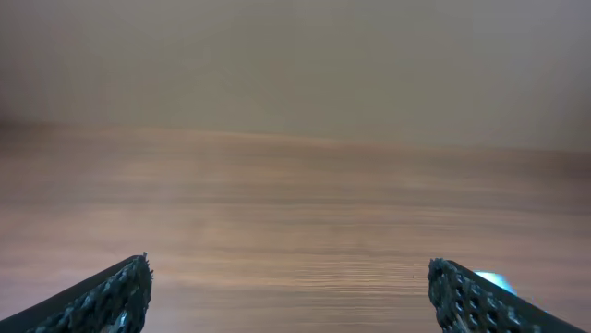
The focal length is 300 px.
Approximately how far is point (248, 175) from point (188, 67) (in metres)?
0.246

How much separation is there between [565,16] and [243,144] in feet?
2.100

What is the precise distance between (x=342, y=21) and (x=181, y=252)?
1.495 feet

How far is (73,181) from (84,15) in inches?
11.59

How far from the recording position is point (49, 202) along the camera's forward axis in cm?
38.4

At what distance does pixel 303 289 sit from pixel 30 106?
0.643m

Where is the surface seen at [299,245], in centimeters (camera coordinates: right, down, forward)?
(0.4, 9.2, 35.5)

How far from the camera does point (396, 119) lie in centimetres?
63.0

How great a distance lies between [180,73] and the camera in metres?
0.562

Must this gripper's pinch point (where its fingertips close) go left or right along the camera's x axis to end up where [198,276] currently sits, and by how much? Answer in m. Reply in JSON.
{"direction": "left", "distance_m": 0.099}

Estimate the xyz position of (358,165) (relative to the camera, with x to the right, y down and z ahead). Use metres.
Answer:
(0.114, -0.005, 0.544)

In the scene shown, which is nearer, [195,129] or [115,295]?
[115,295]

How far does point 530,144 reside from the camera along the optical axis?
2.223ft

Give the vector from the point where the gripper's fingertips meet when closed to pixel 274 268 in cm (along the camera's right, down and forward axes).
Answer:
(-2.2, 7.4, 22.5)

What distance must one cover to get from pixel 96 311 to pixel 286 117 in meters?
0.562

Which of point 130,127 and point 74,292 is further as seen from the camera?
point 130,127

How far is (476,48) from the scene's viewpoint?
1.852ft

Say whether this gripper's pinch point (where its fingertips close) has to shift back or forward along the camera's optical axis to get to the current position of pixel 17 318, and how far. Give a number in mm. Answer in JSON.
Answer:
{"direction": "back", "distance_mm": 38}

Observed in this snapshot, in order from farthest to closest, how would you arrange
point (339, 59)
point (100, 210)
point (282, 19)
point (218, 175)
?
point (339, 59)
point (282, 19)
point (218, 175)
point (100, 210)

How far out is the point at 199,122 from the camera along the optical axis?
0.612 metres

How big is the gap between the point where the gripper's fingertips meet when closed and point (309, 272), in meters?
0.239

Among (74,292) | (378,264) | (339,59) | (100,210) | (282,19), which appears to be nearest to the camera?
(74,292)

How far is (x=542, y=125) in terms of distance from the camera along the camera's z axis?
65.4 cm

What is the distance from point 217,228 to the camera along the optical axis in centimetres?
36.7

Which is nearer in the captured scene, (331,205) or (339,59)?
(331,205)

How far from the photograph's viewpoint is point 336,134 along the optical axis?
25.16 inches

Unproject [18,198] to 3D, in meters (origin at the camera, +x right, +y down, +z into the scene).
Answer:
(-0.361, 0.040, 0.386)
